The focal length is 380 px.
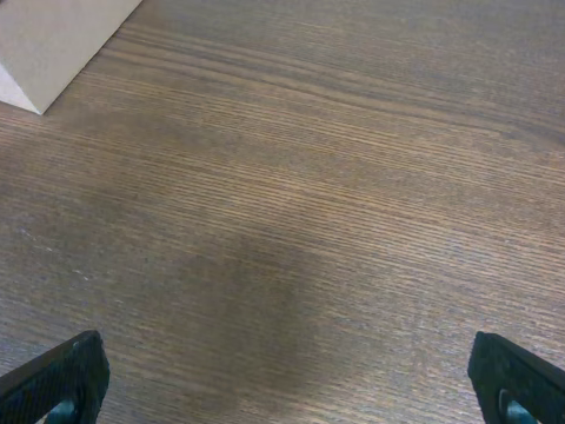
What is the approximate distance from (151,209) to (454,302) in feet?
0.533

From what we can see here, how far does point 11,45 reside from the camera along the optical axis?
0.649 feet

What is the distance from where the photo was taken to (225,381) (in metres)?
0.167

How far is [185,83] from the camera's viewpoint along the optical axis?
248mm

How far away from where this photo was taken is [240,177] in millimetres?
216

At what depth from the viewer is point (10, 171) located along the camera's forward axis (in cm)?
21.5

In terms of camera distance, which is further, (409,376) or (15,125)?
(15,125)

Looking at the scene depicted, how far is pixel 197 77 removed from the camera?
9.85 inches

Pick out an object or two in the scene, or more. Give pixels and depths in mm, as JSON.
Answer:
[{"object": "container", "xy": [37, 47], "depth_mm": 212}, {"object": "wooden table", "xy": [366, 212], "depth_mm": 207}]

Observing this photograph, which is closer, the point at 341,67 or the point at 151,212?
the point at 151,212

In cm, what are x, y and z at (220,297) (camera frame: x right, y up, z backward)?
(-3.0, -4.1, -18.4)

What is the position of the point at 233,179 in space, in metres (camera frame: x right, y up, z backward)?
(-0.027, 0.018, -0.215)

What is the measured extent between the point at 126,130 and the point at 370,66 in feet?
0.537

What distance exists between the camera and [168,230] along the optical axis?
0.656 ft

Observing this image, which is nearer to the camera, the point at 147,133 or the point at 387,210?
the point at 387,210

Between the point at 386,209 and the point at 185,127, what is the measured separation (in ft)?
0.418

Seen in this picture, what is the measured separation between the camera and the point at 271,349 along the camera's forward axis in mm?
174

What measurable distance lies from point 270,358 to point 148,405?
5.4cm
